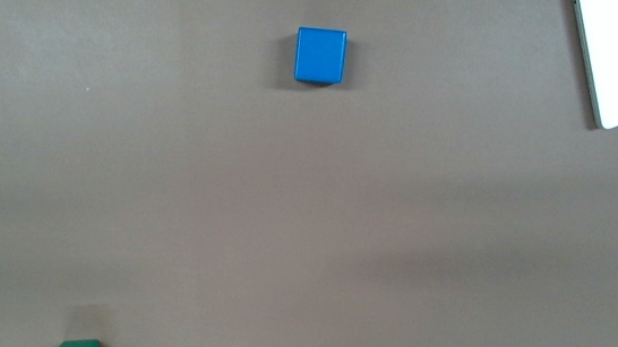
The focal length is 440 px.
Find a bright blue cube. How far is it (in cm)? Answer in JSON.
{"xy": [320, 46], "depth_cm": 44.0}
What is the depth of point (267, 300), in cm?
58.2
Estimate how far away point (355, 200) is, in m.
0.54
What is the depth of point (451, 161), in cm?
52.7
